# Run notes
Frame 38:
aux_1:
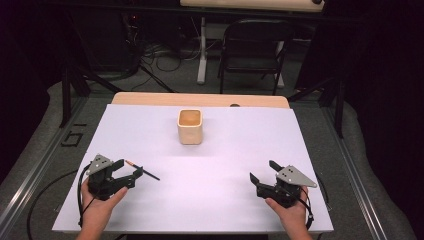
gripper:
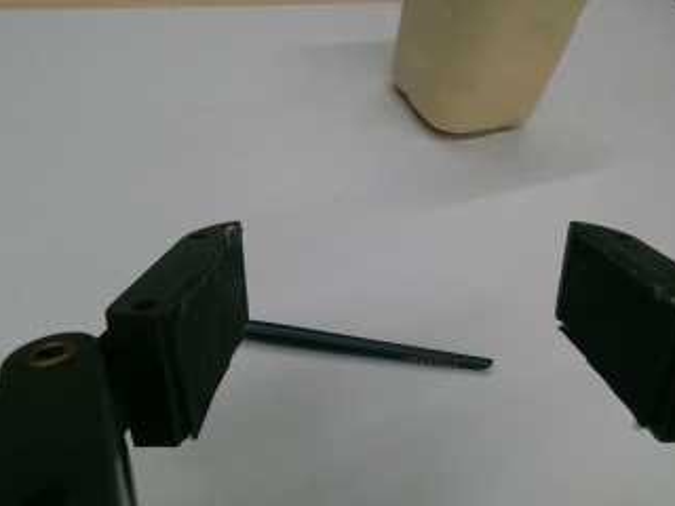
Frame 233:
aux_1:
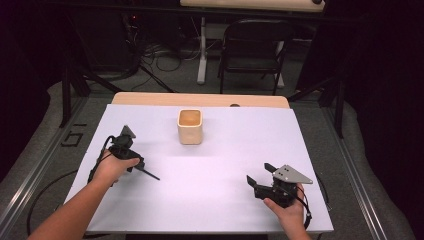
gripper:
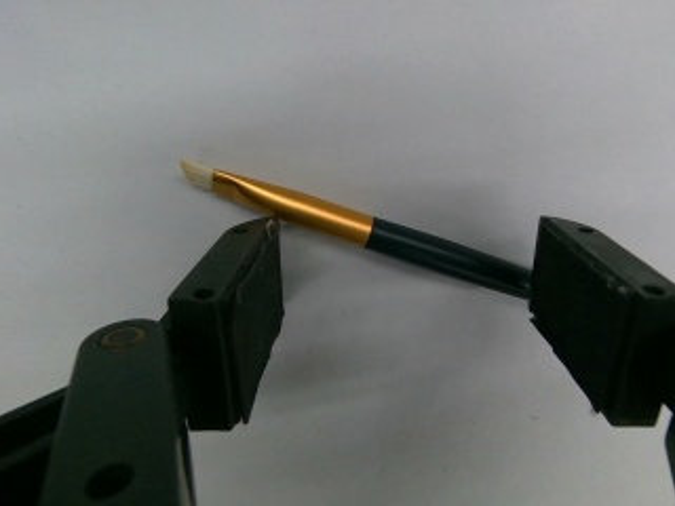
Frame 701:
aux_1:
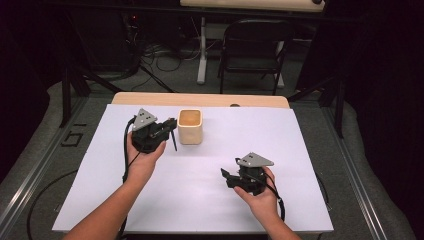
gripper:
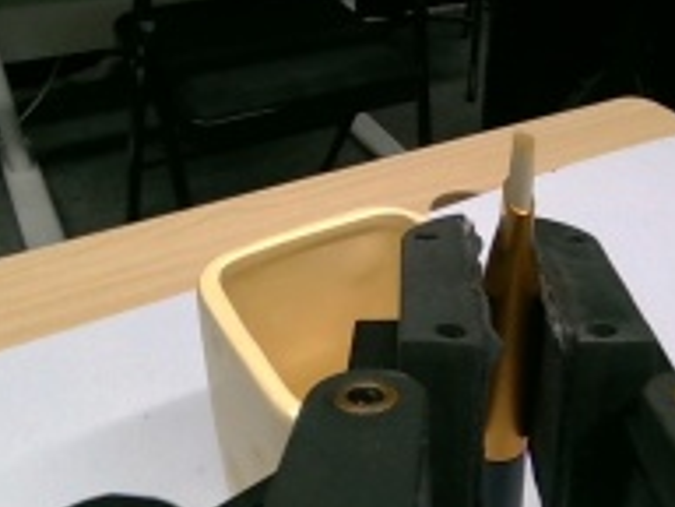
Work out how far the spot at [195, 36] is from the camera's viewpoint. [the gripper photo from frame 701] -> roughly 124.6 centimeters
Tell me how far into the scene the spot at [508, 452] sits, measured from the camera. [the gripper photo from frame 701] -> roughly 9.8 centimeters
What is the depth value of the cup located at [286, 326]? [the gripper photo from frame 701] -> roughly 26.8 centimeters
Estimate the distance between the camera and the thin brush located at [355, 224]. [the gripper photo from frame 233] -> roughly 10.4 centimeters
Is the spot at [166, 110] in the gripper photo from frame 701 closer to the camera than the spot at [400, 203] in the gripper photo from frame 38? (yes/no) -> no
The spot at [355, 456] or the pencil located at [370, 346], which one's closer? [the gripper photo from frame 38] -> the spot at [355, 456]
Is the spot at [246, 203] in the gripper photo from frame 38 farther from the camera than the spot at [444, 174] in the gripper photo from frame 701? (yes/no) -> no
